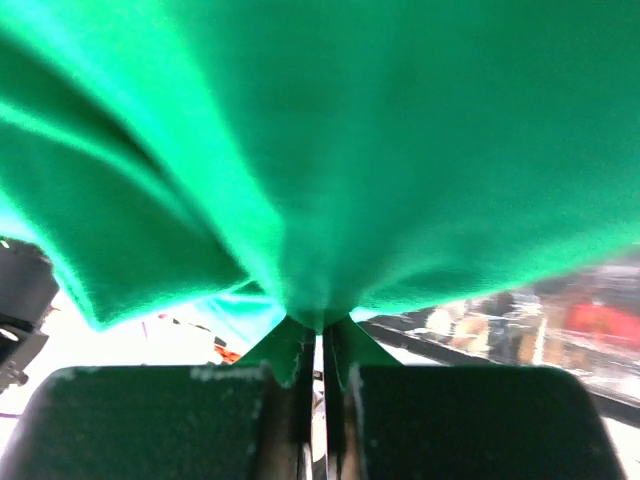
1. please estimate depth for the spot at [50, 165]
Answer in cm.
~7.6 cm
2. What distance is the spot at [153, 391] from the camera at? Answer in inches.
~1.3 in
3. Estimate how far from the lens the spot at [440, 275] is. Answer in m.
~0.101 m
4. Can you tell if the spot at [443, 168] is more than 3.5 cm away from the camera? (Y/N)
Y
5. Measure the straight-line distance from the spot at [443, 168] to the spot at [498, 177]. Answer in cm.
~1.1 cm
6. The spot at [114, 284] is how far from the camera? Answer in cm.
~8.9 cm
